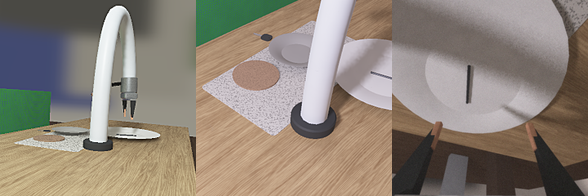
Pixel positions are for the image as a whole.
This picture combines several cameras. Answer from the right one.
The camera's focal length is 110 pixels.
Has the plate at 480,38 got more than 8.3in of space between it and the camera? Format: JSON
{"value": false}
Pixel 458,26 closer than 9.1in to the lens? Format: JSON
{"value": true}
Tell me how far into the scene pixel 392,96 sits, measured from the camera. (Unit: inches) Format: JSON
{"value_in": 8.0}
closer one? pixel 541,23 / pixel 463,101
Format: JSON
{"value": "pixel 541,23"}
So which is further, pixel 392,31 or pixel 547,69? Format: JSON
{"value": "pixel 547,69"}
Can you tell how far pixel 411,90 is from the camera? (Unit: inches) Format: JSON
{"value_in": 7.0}
Tell me how far it is between pixel 392,96 and pixel 392,31. (Unit: inches) Format: JSON
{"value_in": 5.3}
